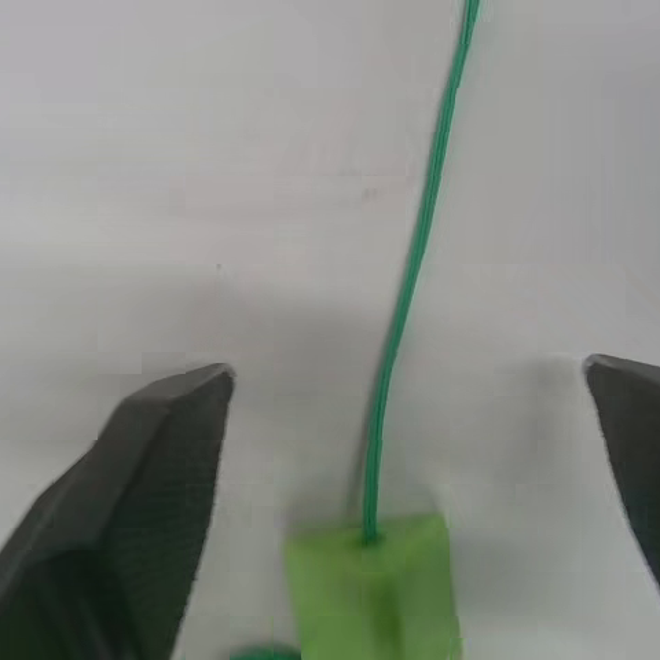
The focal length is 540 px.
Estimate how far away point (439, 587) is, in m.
0.101
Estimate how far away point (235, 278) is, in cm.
11.2
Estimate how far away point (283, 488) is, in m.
0.106
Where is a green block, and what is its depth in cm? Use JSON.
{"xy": [376, 601], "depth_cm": 9.2}
